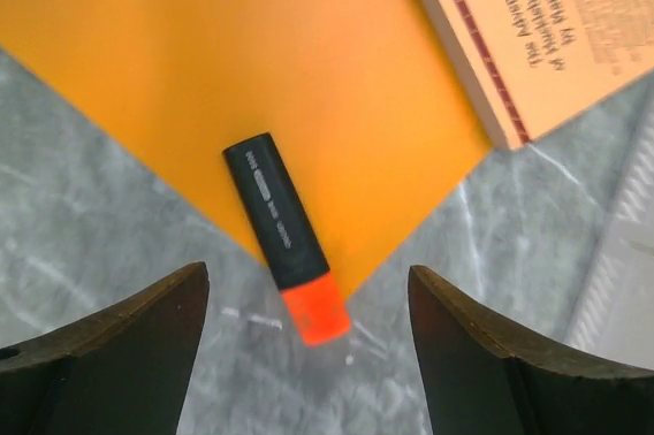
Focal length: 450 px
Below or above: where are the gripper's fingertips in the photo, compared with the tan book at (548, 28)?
The gripper's fingertips appear below the tan book at (548, 28) in the photo.
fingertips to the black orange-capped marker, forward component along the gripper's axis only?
Around 0.045 m to go.
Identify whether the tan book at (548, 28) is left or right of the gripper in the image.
From what I can see, right.
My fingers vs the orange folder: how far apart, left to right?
My estimate is 0.053 m to the left.
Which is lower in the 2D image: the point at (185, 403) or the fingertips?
In the 2D image, the point at (185, 403) appears lower than the fingertips.
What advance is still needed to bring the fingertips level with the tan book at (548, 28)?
0.106 m forward.
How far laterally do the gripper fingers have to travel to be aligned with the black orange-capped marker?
Maybe 0.009 m to the left.
